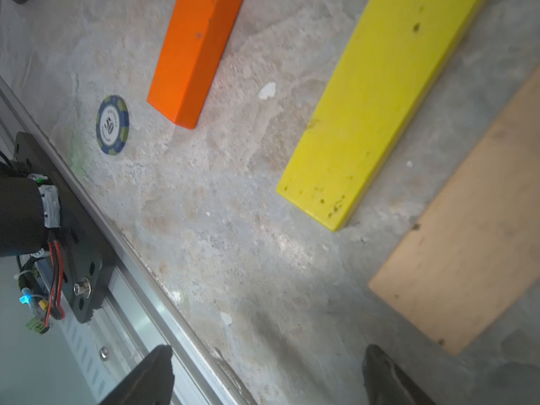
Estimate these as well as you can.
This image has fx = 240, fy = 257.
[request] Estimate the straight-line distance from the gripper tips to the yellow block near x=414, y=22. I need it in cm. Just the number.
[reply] 11.6
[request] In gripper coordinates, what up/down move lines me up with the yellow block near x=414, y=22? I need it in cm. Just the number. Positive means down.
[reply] -10.4
